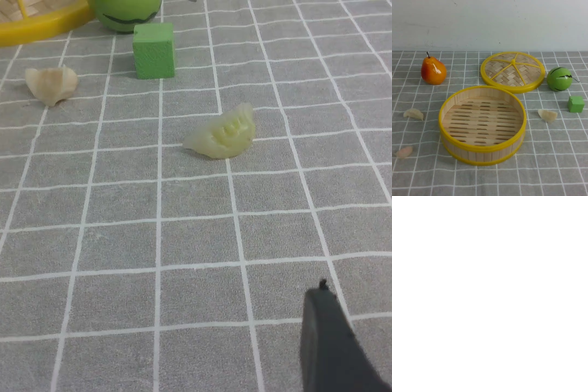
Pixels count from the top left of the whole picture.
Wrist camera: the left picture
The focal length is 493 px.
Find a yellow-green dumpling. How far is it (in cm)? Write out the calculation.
Pixel: (223, 133)
Edges: (195, 152), (254, 121)
Apparent size = √((254 − 195)² + (152 − 121)²) = 67 px
Physical size ≈ 4.9 cm
Depth = focal length × physical size / apparent size = 493 × 4.9 / 67 = 36.1 cm
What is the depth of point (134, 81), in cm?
45.1
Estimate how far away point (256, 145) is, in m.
0.368
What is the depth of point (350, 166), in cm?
34.1
